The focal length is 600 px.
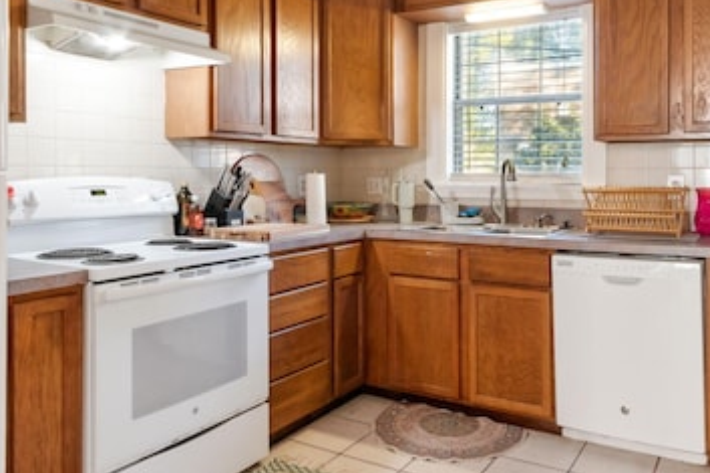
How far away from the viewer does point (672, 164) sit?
279 cm

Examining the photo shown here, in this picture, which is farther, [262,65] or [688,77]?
[262,65]

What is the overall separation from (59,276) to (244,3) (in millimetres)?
1561

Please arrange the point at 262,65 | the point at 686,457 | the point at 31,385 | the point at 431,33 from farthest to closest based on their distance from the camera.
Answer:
the point at 431,33 > the point at 262,65 > the point at 686,457 > the point at 31,385

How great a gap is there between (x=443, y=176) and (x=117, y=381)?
2.11 meters

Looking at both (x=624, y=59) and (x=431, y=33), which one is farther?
(x=431, y=33)

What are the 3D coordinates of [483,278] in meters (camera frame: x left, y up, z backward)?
(-0.60, -0.19, -2.76)

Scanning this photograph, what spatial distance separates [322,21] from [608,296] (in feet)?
6.73

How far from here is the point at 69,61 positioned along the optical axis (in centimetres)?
251

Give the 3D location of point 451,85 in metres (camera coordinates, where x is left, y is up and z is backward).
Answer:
(-0.58, 0.91, -3.49)

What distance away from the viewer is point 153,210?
2.74 m

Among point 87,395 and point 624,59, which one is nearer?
point 87,395

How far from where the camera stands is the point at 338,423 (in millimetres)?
2943

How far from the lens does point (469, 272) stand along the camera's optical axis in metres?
2.80

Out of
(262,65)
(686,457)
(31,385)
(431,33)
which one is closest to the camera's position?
(31,385)

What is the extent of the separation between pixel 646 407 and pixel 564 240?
2.44ft

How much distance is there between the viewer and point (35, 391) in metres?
1.88

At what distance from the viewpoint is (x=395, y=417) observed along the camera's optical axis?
295 cm

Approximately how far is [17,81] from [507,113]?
7.70 feet

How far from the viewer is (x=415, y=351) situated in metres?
3.02

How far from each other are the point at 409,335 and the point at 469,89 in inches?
58.1

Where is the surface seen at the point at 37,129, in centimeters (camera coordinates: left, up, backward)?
(119, 42, -243)

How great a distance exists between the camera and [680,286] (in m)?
2.26
